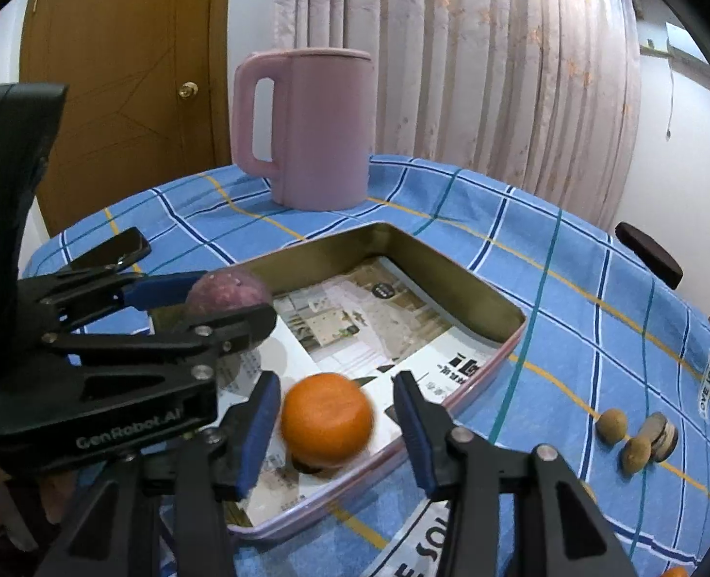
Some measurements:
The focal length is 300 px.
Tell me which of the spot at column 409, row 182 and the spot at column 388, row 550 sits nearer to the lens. the spot at column 388, row 550
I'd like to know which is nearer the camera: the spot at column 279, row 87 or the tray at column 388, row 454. the tray at column 388, row 454
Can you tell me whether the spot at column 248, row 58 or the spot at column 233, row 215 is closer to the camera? the spot at column 248, row 58
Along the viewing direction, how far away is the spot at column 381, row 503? 4.6 in
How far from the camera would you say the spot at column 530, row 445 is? 5.5 in
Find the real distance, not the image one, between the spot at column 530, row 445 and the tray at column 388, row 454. 4.3 in
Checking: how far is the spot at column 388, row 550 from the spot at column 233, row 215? 14.5 in
